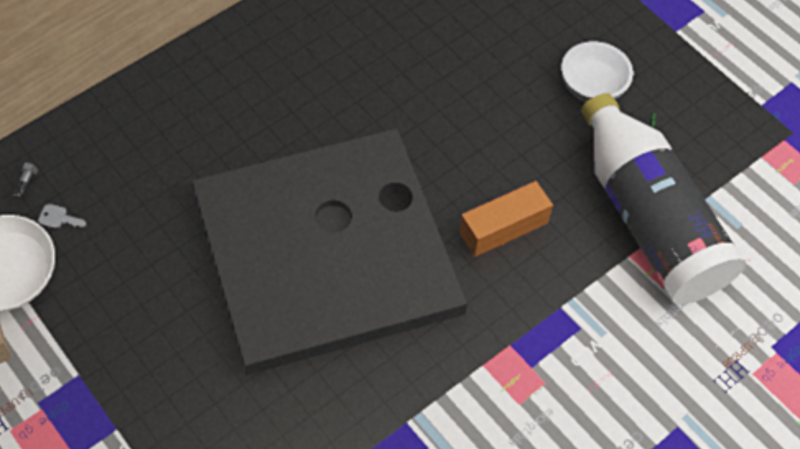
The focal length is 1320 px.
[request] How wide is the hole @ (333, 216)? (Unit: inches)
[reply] 1.2 inches
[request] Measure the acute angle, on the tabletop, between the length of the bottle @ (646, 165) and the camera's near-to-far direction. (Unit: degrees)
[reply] 28°
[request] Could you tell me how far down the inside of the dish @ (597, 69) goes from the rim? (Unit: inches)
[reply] 0.7 inches
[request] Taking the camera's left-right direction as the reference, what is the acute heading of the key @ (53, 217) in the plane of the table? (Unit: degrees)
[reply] 14°
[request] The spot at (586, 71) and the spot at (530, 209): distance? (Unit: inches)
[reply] 6.9 inches
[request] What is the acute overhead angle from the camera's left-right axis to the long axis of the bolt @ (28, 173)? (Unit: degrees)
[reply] 76°
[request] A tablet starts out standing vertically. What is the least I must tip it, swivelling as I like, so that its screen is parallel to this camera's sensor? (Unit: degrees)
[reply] 60°
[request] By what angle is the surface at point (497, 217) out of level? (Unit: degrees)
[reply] 1°
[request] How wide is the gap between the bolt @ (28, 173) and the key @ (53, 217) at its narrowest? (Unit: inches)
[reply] 0.9 inches
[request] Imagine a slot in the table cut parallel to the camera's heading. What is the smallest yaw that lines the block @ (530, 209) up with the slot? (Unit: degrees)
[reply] 57°
